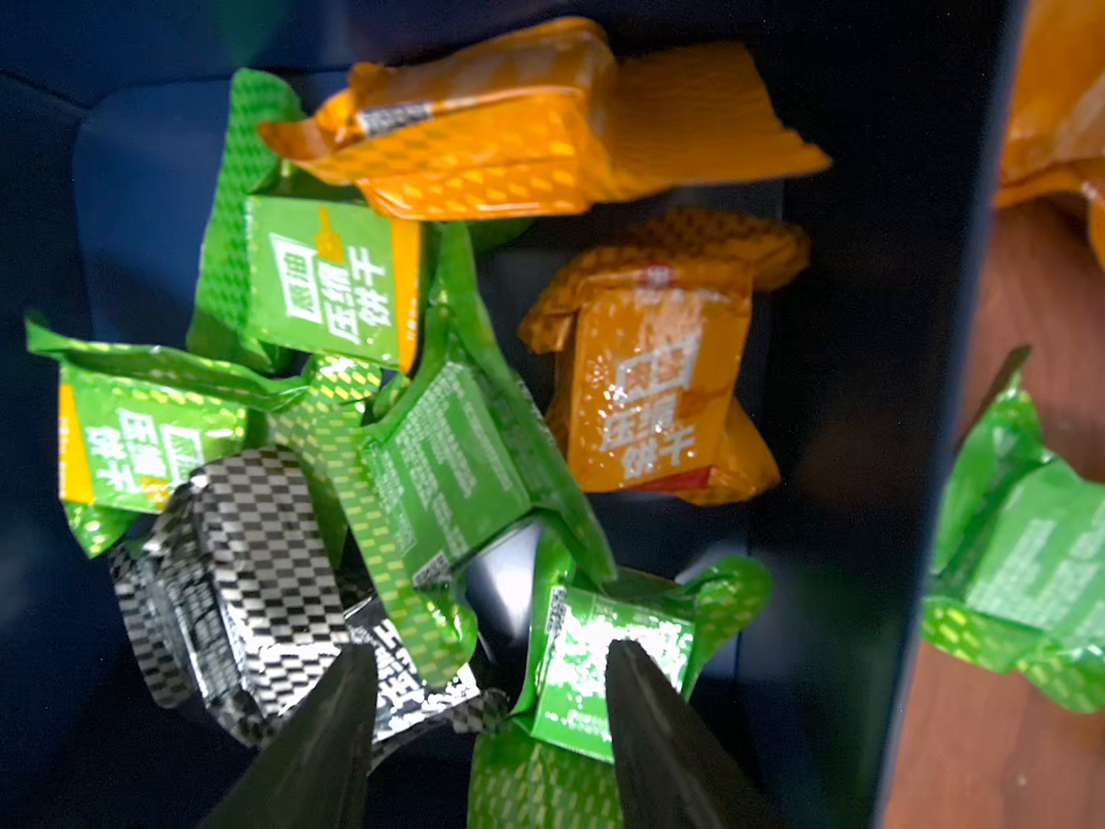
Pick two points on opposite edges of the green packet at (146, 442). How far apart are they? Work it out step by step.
Actual size ≈ 4.9 cm
Edges: (129, 525), (167, 348)
Size in pixels = sqrt((167 - 129)^2 + (525 - 348)^2) = 181 px
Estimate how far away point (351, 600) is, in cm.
11.5
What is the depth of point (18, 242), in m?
0.115
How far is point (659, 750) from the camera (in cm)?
7.3
